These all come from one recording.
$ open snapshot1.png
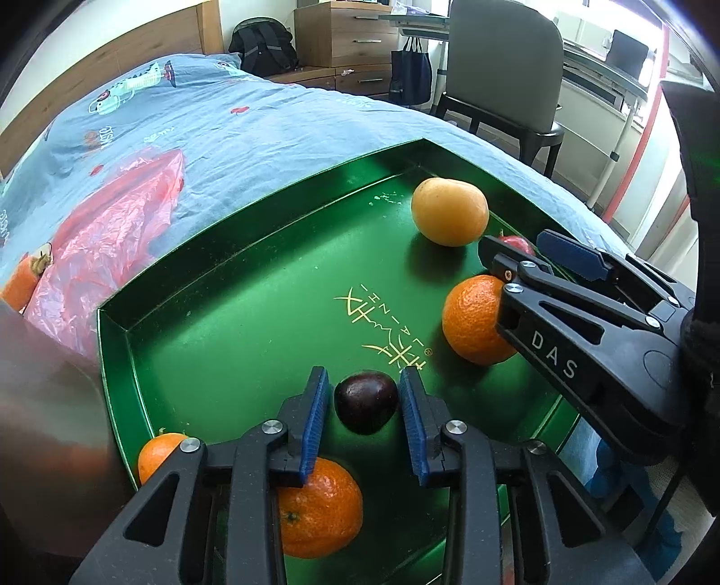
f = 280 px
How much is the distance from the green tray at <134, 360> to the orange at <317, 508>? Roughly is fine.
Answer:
15 cm.
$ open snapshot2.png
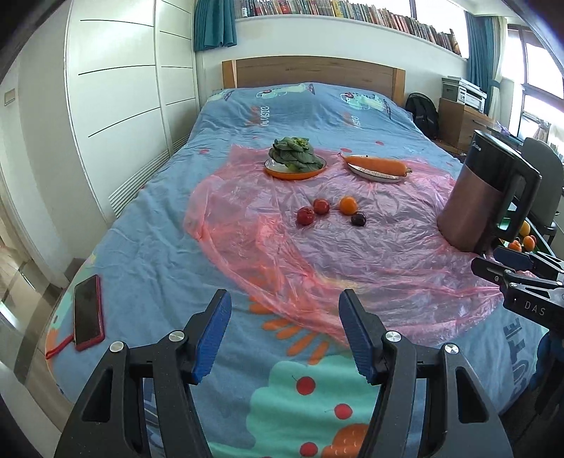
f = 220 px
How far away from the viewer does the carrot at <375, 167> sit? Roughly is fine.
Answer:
56 cm.
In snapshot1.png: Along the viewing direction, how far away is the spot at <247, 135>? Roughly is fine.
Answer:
31 cm.
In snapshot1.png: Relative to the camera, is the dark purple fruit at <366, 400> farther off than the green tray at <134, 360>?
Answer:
No.
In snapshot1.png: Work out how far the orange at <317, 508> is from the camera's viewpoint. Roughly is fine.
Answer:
7 cm.
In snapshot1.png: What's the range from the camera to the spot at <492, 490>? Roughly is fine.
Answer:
5 cm.
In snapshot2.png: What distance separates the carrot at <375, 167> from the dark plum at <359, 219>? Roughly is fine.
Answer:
27 cm.
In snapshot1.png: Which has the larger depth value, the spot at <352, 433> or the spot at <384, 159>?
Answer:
The spot at <384, 159>.
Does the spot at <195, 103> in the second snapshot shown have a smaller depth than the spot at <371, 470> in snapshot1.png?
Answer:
No.
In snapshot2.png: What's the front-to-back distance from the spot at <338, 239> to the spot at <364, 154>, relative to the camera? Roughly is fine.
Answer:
33 cm.
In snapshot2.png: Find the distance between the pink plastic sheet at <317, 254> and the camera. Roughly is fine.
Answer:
34 cm.
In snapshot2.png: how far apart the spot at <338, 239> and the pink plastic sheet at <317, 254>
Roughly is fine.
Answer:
5 cm.
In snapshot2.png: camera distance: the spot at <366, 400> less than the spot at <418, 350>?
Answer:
No.
